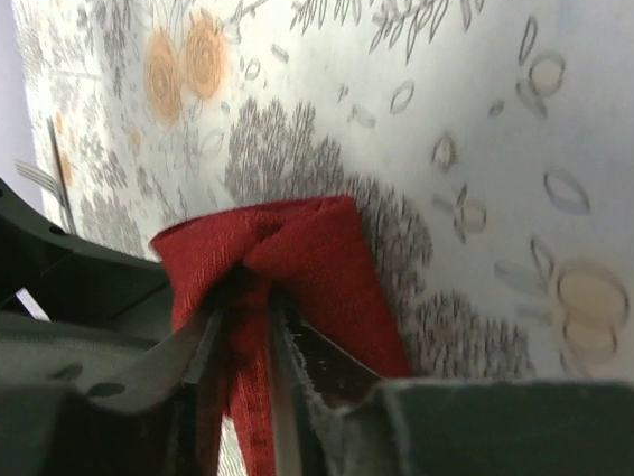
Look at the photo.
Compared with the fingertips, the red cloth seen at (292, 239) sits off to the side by 1.1 cm to the right.
